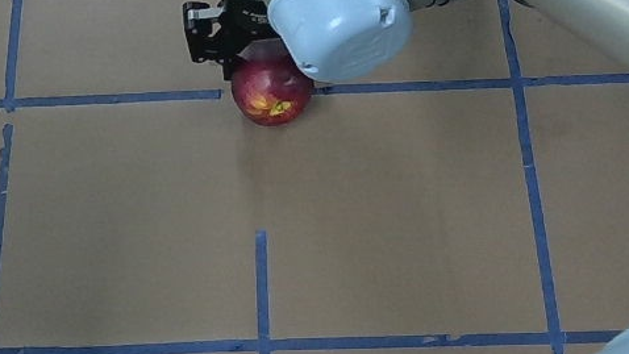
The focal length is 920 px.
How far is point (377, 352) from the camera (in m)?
0.775
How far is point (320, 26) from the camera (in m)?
0.525
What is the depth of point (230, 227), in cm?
83.2
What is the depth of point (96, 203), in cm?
84.5
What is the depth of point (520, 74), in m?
0.876
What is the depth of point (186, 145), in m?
0.865
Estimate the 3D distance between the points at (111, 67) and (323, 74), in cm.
39.2
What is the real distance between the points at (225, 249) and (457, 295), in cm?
20.6
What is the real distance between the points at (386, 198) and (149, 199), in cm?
21.6
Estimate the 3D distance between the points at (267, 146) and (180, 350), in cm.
20.2
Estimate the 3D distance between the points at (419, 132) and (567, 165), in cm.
13.6
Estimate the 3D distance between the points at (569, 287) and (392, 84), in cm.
23.9
